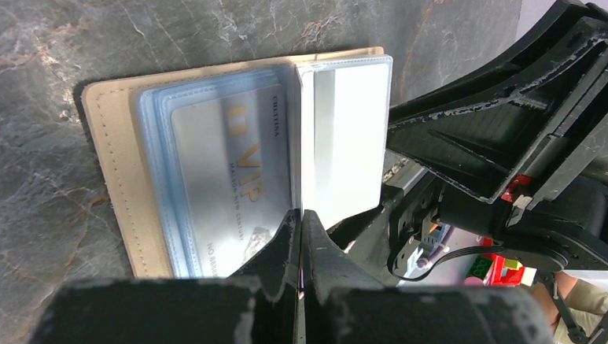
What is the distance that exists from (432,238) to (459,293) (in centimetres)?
39.1

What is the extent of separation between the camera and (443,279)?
1.695ft

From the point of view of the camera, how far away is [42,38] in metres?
0.092

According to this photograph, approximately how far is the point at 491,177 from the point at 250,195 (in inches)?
5.54

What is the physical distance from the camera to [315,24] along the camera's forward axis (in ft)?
0.556

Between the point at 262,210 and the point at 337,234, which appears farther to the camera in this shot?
the point at 337,234

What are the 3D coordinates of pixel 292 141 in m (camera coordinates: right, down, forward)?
(-0.006, -0.015, 0.171)

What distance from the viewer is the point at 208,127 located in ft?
0.433

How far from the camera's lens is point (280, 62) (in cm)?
15.6

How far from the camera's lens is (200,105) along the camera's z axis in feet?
0.415

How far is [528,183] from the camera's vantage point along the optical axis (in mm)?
191

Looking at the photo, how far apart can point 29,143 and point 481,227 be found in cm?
33.8

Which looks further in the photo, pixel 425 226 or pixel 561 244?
pixel 425 226

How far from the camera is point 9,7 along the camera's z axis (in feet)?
0.283

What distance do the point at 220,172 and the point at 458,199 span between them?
26.6 centimetres

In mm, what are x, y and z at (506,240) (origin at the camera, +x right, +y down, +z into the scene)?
(177, 60, 293)

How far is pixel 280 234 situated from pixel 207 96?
2.31 inches

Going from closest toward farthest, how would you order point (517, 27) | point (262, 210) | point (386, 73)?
1. point (262, 210)
2. point (386, 73)
3. point (517, 27)

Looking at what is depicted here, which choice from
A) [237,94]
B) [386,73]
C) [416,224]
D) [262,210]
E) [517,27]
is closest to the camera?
[237,94]

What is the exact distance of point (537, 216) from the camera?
0.272 meters

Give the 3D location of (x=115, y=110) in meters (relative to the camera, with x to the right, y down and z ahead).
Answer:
(-0.060, -0.020, 0.109)

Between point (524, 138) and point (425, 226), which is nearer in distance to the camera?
point (524, 138)

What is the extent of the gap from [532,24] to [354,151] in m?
0.436
